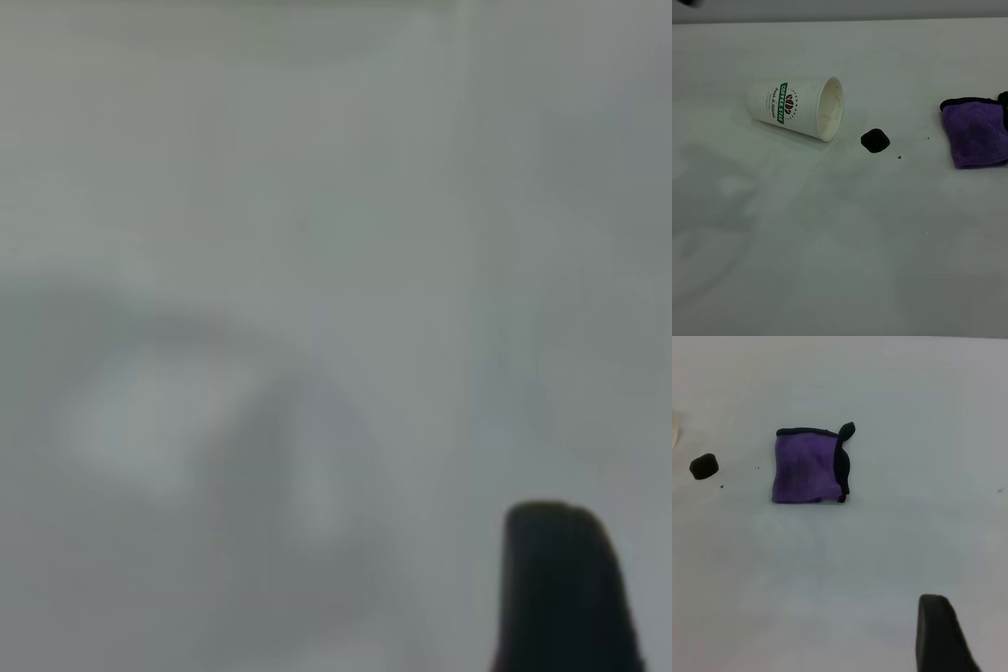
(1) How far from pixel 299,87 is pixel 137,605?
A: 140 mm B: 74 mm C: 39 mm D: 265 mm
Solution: A
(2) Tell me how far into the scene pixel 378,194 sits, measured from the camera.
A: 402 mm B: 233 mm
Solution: A
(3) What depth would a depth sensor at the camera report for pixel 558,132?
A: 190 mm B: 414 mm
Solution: B
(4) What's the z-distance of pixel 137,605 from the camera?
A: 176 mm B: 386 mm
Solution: B
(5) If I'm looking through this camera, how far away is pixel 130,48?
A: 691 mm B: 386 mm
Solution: B
